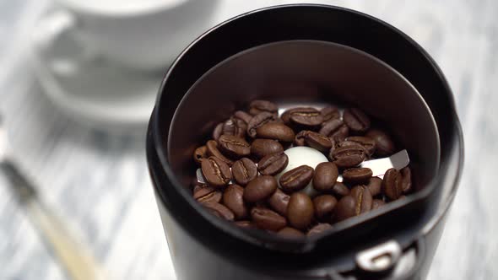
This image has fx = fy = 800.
Of the two, the light brown coffee bean at column 300, row 211 and point column 54, row 175, the one nearest the camera is the light brown coffee bean at column 300, row 211.
Measured in 3D, the distance from the light brown coffee bean at column 300, row 211 to point column 232, row 126 is 4 cm.
The range from the camera to the roasted coffee bean at column 275, row 131 is 23 cm.
In this image, the depth of point column 391, row 38 is roughly 22 cm.
Relative to the camera, point column 232, row 126 sits at a depth of 24 cm.
By my estimate, point column 187, row 79 is 23 cm from the camera.
The Euclidean distance from the roasted coffee bean at column 275, row 131 to point column 54, row 175 measures 14 cm.
The 3D distance between point column 187, row 79 and point column 391, row 38 comes to 6 cm.
